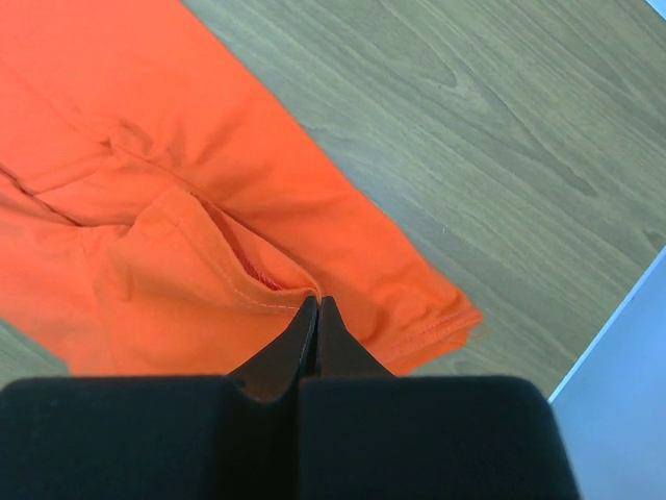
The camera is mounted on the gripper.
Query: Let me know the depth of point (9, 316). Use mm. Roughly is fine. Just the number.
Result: 265
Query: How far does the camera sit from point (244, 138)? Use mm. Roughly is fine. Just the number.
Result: 270
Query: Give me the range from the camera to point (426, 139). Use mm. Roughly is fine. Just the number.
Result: 291
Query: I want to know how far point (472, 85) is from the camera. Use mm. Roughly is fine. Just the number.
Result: 291
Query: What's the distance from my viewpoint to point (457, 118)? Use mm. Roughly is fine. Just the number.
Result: 292
